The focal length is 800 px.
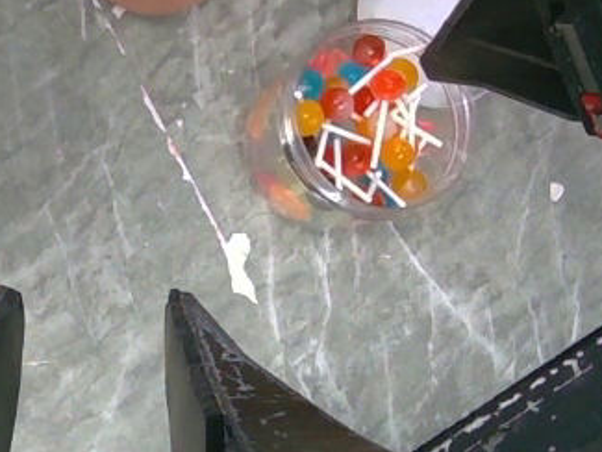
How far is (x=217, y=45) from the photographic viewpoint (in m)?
0.384

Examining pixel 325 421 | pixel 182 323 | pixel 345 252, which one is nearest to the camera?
pixel 325 421

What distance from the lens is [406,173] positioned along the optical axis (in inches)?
14.24

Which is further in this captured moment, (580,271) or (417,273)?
(580,271)

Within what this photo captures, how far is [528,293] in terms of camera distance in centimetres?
44.2

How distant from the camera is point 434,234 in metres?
0.422

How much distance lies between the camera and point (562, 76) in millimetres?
305

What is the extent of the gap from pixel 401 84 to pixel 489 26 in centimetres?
5.5

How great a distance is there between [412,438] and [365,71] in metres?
0.181

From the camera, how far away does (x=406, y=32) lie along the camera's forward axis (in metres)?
0.361

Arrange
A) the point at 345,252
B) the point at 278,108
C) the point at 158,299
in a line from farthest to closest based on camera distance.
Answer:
the point at 345,252, the point at 158,299, the point at 278,108

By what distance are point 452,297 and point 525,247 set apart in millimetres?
49

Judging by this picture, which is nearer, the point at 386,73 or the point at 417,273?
the point at 386,73

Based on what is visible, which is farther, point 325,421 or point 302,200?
point 302,200

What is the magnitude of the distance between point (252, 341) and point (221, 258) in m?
0.042

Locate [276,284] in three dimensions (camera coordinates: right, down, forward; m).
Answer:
(-0.013, 0.028, 0.388)

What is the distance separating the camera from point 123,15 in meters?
0.366

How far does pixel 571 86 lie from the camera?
0.918ft

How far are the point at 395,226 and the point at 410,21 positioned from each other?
0.344ft

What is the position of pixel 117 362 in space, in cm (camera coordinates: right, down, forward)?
(-8.3, 6.2, 35.6)

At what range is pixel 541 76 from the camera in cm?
31.1

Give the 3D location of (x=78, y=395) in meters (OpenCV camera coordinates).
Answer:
(-0.099, 0.076, 0.349)

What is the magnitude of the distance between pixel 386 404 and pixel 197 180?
0.143 m
